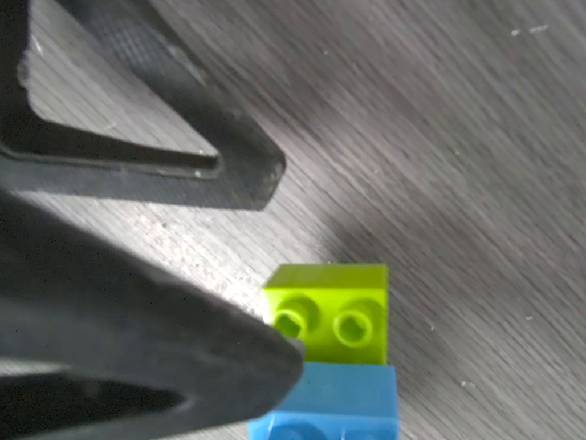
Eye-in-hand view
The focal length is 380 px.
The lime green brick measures 0.027 m across.
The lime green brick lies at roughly 0.087 m from the camera.
